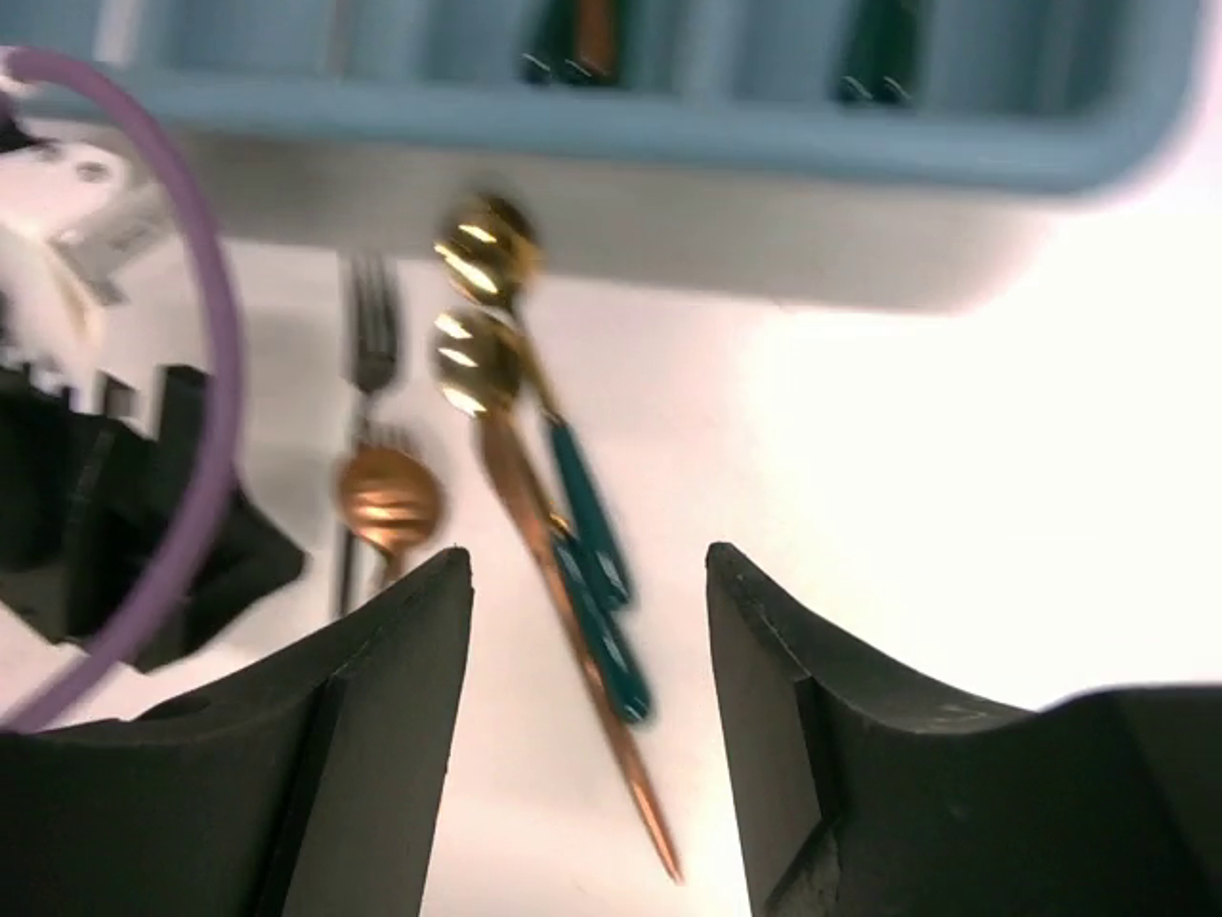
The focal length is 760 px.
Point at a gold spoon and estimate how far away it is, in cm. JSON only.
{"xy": [392, 505], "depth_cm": 31.7}
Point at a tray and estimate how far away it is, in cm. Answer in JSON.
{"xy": [1045, 94], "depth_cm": 23.6}
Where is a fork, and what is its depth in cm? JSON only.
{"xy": [371, 285], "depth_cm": 34.4}
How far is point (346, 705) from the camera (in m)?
0.079
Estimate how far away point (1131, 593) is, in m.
0.272
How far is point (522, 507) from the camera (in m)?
0.319
